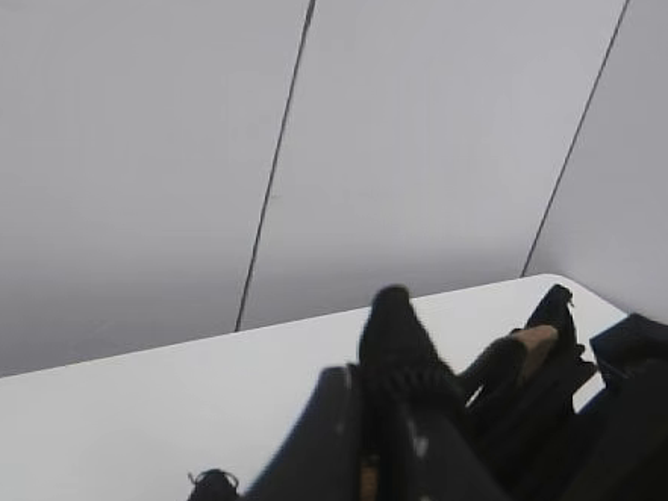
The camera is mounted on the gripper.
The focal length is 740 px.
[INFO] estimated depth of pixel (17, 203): 53.8 centimetres
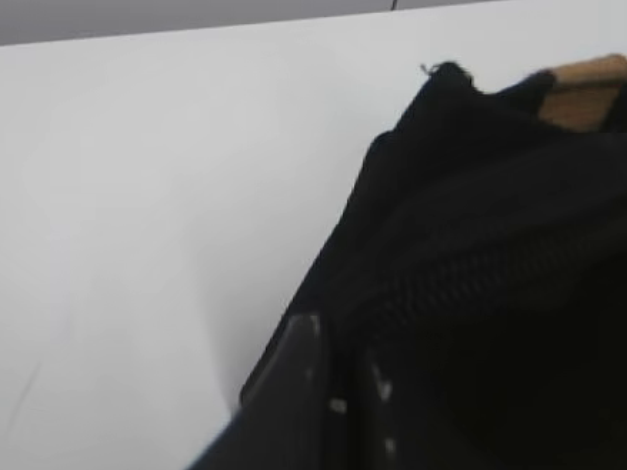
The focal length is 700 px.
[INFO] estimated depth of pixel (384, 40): 51.0 centimetres
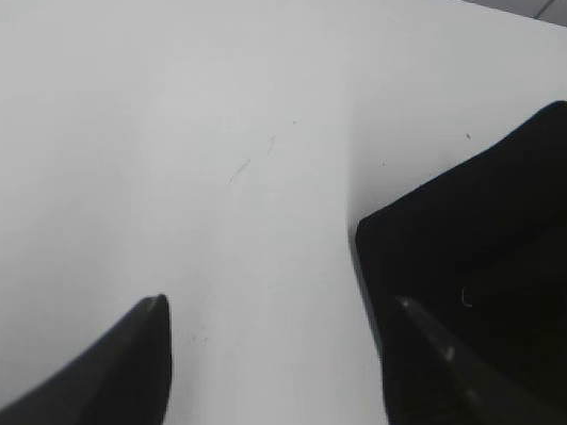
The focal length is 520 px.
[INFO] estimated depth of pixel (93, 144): 32.0 centimetres
